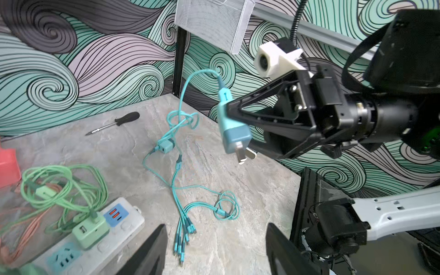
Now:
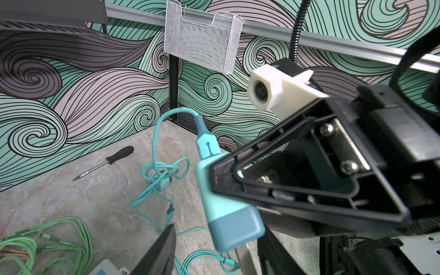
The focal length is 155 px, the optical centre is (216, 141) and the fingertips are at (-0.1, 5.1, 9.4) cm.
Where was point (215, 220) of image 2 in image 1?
[227, 130]
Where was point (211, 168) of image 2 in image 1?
[228, 105]
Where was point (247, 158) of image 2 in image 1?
[247, 101]
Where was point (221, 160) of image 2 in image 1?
[233, 101]
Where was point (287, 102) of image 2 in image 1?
[280, 72]
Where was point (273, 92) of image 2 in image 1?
[271, 64]
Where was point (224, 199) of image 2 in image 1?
[233, 120]
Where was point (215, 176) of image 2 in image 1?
[229, 108]
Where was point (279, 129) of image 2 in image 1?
[267, 86]
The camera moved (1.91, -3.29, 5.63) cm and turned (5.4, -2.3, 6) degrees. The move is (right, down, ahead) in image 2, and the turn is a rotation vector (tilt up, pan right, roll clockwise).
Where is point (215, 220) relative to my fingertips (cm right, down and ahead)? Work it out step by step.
Same point in image 1: (227, 130)
Lens distortion: small
Corrected for the turn = (227, 130) rotated by (-5.4, 2.3, -6) degrees = (233, 143)
Shift in y = 143 − 220 = -77 px
Pixels from centre = 143 − 141 = 2 px
Depth = (focal length × move down − pixels from centre × move ahead) ÷ shift = (155 × (-3.29) − 2 × 5.63) ÷ (-77) = (-509.95 − 11.26) ÷ (-77) = -521.21 ÷ (-77) = 6.8 cm
Right of the camera ≈ 0.0 cm
Down from the camera ≈ 3.3 cm
Offset = (right, down, depth) − fingertips = (0.0, 3.3, 6.8) − (-0.1, 5.1, 9.4) = (0.1, -1.8, -2.6) cm
Would closing now pinch that exact spot? no
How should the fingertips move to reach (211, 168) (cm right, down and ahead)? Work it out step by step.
Same point in image 1: (228, 105)
Lens distortion: small, but non-square pixels can throw off triangulation
Depth by eye ≈ 8.3 cm
Right of the camera = (x − centre x) × depth ÷ focal length = (211 − 216) × 8.3 ÷ 155 = -0.3 cm
Down from the camera = (y − centre y) × depth ÷ focal length = (168 − 141) × 8.3 ÷ 155 = 1.4 cm
Offset = (right, down, depth) − fingertips = (-0.3, 1.4, 8.3) − (-0.1, 5.1, 9.4) = (-0.2, -3.7, -1.1) cm
Would closing now pinch that exact spot? no
